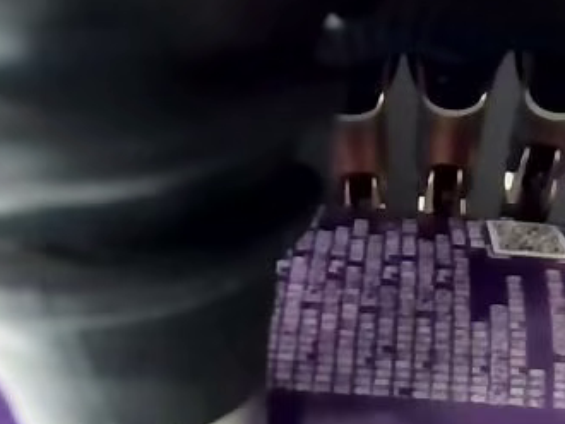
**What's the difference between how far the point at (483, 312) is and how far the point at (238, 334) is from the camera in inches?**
1.2 inches

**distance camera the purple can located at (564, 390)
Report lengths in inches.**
3.2 inches

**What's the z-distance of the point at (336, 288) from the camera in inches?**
3.8 inches

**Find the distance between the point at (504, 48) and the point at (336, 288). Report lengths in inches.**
1.9 inches

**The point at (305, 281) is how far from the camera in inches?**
3.9 inches

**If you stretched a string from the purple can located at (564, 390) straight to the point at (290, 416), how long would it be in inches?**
1.9 inches

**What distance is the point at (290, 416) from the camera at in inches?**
3.4 inches

